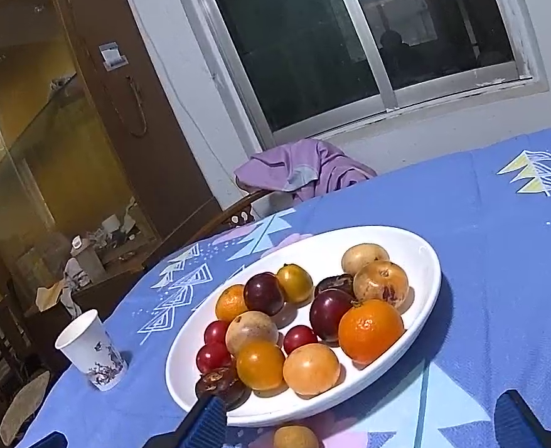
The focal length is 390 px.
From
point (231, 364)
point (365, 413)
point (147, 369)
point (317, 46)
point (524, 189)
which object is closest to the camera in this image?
point (365, 413)

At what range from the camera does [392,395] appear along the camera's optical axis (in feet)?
0.733

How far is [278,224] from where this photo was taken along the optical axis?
0.629 metres

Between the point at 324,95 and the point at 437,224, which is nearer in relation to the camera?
the point at 437,224

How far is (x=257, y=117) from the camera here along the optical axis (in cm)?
160.9

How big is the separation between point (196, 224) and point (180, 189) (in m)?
0.157

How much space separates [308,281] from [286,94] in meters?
1.334

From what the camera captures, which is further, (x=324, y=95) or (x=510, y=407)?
(x=324, y=95)

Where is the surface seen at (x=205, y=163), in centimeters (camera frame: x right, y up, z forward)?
(-30.2, 26.0, 162.2)

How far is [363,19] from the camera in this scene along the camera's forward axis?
1.283 metres

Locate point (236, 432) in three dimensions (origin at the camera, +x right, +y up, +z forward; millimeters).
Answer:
(-35, -153, 261)

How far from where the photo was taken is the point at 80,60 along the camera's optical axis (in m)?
1.125

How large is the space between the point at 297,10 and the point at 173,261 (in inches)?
45.37

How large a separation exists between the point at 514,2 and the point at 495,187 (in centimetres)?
112.4

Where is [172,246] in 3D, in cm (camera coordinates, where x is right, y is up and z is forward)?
(-36.1, -6.7, 132.5)

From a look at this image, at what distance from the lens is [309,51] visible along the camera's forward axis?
1445mm

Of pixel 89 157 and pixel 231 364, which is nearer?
pixel 231 364

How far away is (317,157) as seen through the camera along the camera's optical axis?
1.159m

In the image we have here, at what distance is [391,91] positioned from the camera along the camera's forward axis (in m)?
1.366

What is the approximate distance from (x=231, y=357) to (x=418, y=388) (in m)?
0.165

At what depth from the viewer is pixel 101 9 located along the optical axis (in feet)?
4.111

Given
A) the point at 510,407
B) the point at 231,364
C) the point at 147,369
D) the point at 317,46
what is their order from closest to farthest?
the point at 510,407
the point at 231,364
the point at 147,369
the point at 317,46

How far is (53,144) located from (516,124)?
178.4 centimetres
